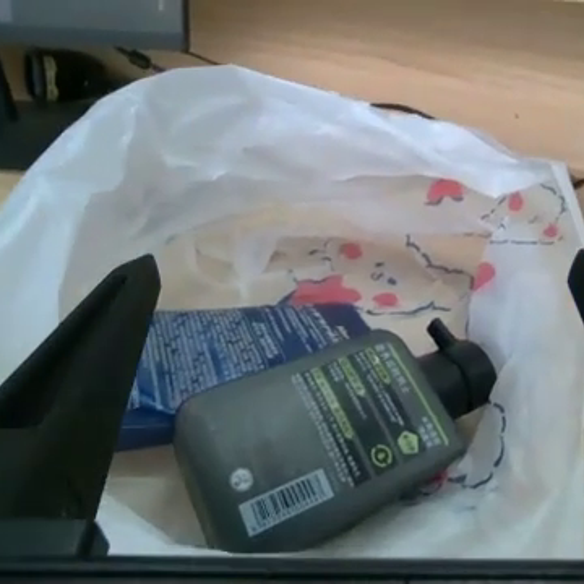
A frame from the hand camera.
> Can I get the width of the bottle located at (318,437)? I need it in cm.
6.5 centimetres
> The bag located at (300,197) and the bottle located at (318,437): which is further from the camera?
the bag
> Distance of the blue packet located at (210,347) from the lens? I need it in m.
0.250 metres
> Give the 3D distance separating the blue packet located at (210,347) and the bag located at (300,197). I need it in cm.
15.3 centimetres
